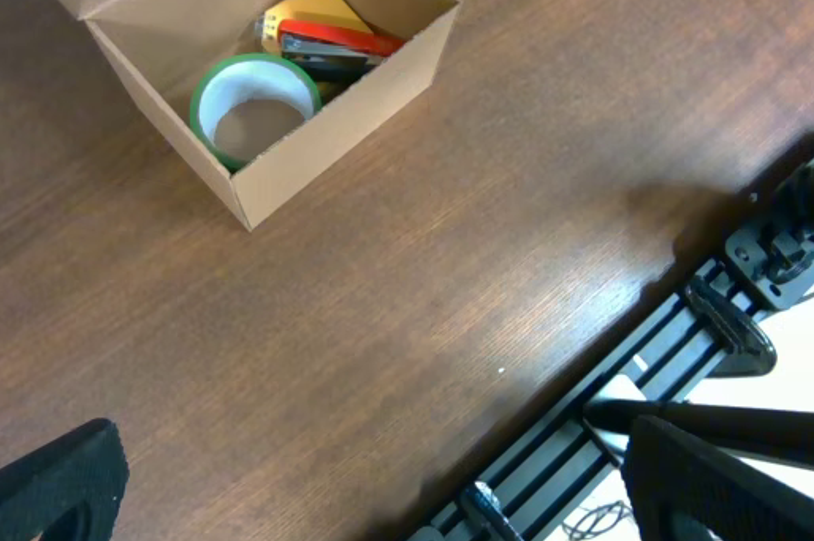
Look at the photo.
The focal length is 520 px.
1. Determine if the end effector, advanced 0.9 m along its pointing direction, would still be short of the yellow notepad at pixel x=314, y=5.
No.
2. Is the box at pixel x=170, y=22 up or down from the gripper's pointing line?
For pointing at the box at pixel x=170, y=22, the required vertical shift in the gripper frame is up.
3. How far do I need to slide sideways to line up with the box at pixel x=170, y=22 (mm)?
Just about 144 mm left.
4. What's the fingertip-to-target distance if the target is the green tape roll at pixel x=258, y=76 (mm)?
I'd put it at 337 mm.
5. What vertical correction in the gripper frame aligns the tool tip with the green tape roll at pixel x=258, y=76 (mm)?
Move 29 mm up.
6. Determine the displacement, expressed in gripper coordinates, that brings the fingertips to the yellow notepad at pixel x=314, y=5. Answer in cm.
It's 5.4 cm left, 7.7 cm up and 39.0 cm forward.
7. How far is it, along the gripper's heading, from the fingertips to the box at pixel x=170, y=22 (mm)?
I'd say 313 mm.
